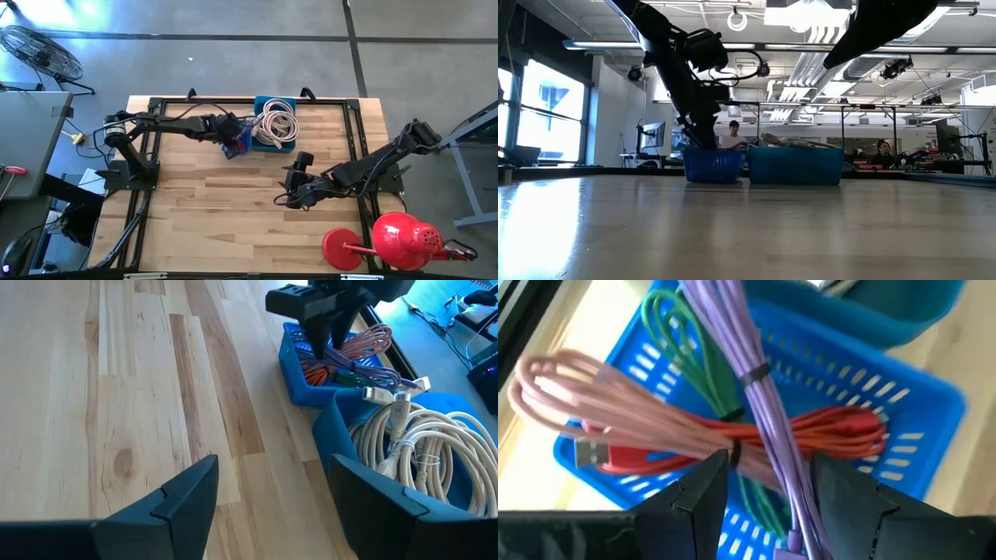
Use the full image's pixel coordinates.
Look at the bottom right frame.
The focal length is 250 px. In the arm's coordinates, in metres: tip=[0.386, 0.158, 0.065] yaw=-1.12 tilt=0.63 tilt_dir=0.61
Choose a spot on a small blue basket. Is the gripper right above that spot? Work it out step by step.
Small blue basket: at (903, 413)
Where the gripper would land: (772, 466)
Offset right in the image ≈ 0.070 m
Offset up in the image ≈ 0.030 m
Image right, in the arm's axes = (cos(yaw), sin(yaw)) = (cos(-1.12), sin(-1.12)) = (0.436, -0.900)
Image up, in the arm's axes = (-sin(yaw), cos(yaw)) = (0.900, 0.436)
Move = offset right × image right + offset up × image up = 0.070 × (0.436, -0.900) + 0.030 × (0.900, 0.436) = (0.058, -0.050) m
New position = tip + move = (0.386, 0.158) + (0.058, -0.050) = (0.444, 0.108) m
Length of the move = √(0.058² + (-0.050)²) = 0.077 m
Lined up (within 0.02 m)? 0.077 ≥ 0.02, so no
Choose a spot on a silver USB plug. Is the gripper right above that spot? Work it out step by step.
Silver USB plug: at (590, 453)
Where the gripper would land: (772, 466)
Offset right in the image ≈ -0.081 m
Offset up in the image ≈ 0.006 m
Image right, in the arm's axes = (cos(yaw), sin(yaw)) = (cos(-1.12), sin(-1.12)) = (0.436, -0.900)
Image up, in the arm's axes = (-sin(yaw), cos(yaw)) = (0.900, 0.436)
Move = offset right × image right + offset up × image up = -0.081 × (0.436, -0.900) + 0.006 × (0.900, 0.436) = (-0.030, 0.076) m
New position = tip + move = (0.386, 0.158) + (-0.030, 0.076) = (0.356, 0.234) m
Length of the move = √((-0.030)² + 0.076²) = 0.082 m
Lined up (within 0.02 m)? 0.082 ≥ 0.02, so no
